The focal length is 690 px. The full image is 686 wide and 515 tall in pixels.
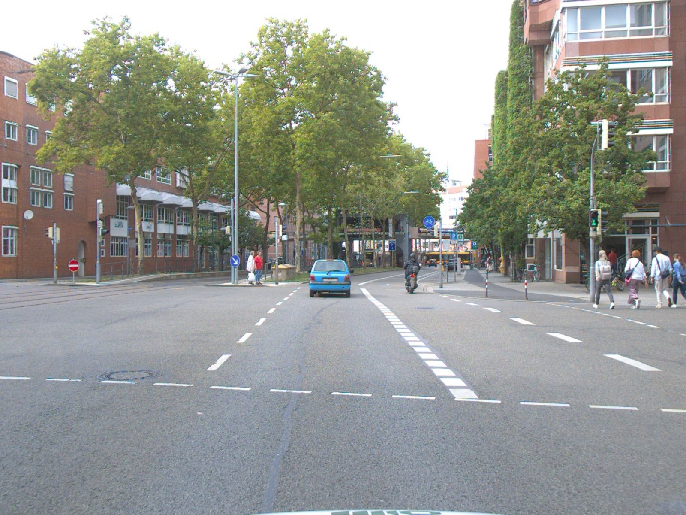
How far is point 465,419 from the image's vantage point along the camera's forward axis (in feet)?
21.2

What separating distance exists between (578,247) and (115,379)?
35070 millimetres

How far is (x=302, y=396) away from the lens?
7.46 m

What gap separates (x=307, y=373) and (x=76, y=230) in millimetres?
62978

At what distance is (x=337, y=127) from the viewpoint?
42956mm

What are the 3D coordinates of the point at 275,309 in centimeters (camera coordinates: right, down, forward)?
(-183, 135, 1872)

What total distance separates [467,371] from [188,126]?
4281 cm

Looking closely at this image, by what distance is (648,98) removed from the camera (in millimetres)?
37852

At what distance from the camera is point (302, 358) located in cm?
1011

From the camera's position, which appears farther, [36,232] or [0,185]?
[36,232]

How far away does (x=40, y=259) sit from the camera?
200 feet

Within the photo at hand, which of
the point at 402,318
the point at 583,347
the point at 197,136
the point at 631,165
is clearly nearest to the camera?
the point at 583,347

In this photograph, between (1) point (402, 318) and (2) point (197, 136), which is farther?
(2) point (197, 136)

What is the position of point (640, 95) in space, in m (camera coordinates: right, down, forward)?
(14.92, -7.72, 34.52)

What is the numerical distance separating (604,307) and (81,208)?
191 feet

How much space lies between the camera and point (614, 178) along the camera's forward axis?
1404 inches

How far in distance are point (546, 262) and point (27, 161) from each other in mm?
43255

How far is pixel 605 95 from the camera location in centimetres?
3460

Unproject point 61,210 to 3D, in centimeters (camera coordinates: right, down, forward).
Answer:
(-2599, -414, 6414)

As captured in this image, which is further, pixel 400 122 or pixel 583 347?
pixel 400 122

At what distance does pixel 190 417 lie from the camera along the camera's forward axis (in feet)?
21.2

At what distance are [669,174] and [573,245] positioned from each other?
20.2 feet

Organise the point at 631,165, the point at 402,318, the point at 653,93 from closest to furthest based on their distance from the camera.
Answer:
the point at 402,318 → the point at 631,165 → the point at 653,93
